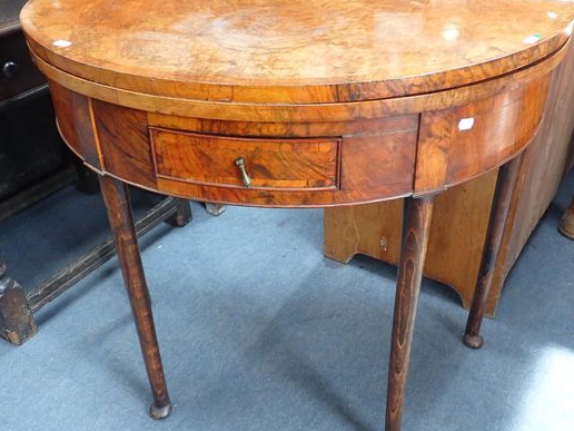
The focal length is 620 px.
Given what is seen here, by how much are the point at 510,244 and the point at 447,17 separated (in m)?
0.70

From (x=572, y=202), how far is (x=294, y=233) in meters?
0.84

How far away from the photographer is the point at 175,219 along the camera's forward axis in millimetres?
1928

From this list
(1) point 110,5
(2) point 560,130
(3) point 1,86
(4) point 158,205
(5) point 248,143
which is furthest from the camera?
(4) point 158,205

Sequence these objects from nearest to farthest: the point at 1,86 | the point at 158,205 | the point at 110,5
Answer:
the point at 110,5 → the point at 1,86 → the point at 158,205

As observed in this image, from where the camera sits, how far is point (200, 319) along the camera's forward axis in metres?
1.58

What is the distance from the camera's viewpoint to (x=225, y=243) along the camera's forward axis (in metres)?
1.85

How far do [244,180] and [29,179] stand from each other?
4.80 ft

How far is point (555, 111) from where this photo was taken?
1408 mm

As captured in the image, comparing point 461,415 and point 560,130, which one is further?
point 560,130

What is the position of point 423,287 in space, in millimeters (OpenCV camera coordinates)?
(371, 197, 1665)

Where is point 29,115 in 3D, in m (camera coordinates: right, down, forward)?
(-0.81, -0.31, 1.96)

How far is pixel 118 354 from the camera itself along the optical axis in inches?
58.6

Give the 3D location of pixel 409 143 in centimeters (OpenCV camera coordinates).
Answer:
(16, -9, 79)

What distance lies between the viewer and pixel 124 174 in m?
0.90

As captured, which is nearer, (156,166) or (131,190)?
(156,166)

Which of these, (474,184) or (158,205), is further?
(158,205)

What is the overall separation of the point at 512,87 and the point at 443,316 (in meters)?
0.87

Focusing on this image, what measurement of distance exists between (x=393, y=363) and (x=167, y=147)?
1.82 feet

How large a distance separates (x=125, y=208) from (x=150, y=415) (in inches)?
20.9

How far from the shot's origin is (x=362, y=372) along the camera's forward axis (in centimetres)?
141

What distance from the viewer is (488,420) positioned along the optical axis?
4.23 feet

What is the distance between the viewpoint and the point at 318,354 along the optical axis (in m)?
1.46
